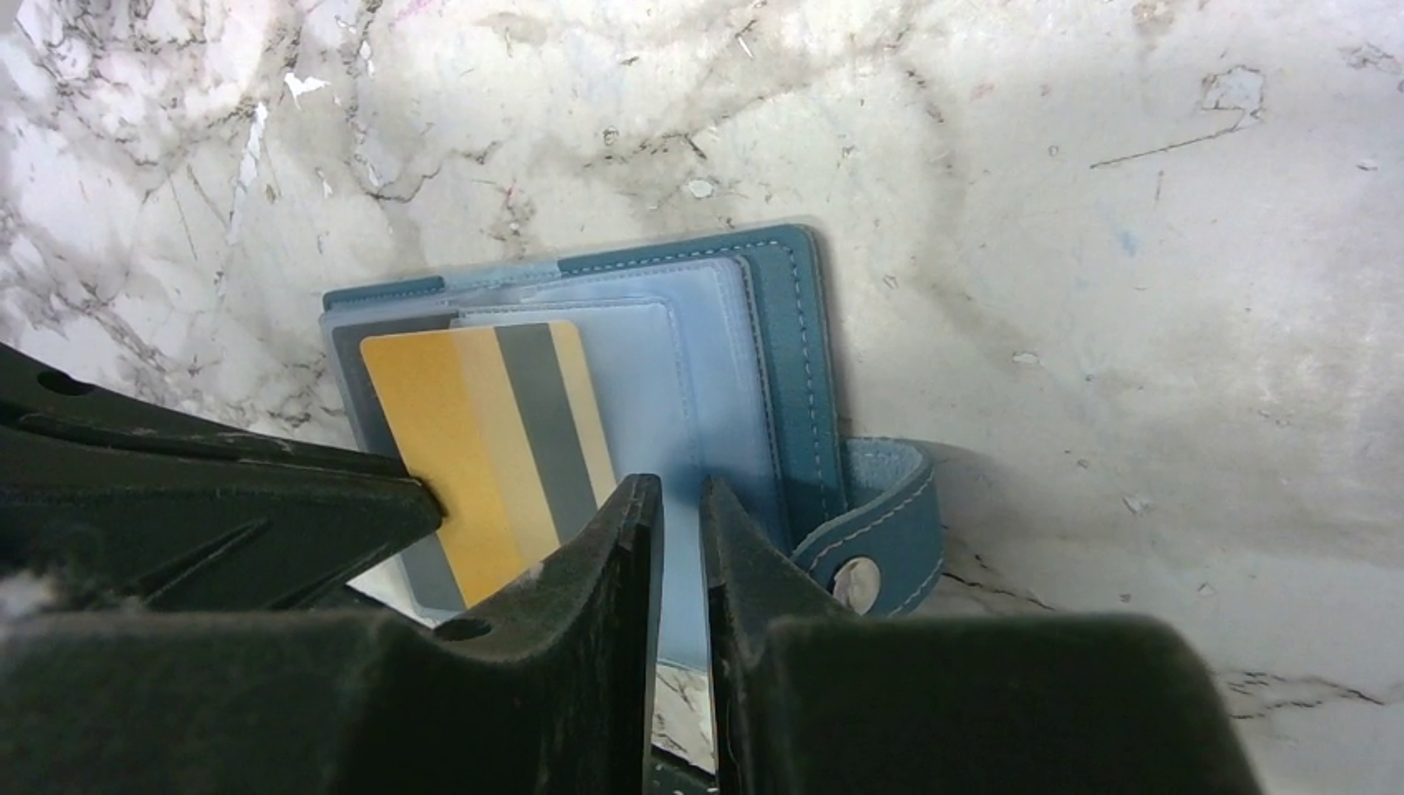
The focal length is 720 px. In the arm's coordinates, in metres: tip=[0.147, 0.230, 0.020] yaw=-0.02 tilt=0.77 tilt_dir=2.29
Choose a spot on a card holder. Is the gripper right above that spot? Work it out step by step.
Card holder: at (716, 390)
Where the gripper would land: (683, 491)
Error right in the picture ≈ 0.008 m
Error up in the picture ≈ 0.023 m
Picture right, in the arm's axes = (cos(yaw), sin(yaw)) = (cos(-0.02), sin(-0.02)) = (1.000, -0.020)
Picture up, in the arm's axes = (-sin(yaw), cos(yaw)) = (0.020, 1.000)
Move = error right × picture right + error up × picture up = 0.008 × (1.000, -0.020) + 0.023 × (0.020, 1.000) = (0.008, 0.023) m
New position = tip + move = (0.147, 0.230) + (0.008, 0.023) = (0.155, 0.253) m
Length of the move = √(0.008² + 0.023²) = 0.024 m
Lined up (within 0.02 m)? 0.024 ≥ 0.02, so no
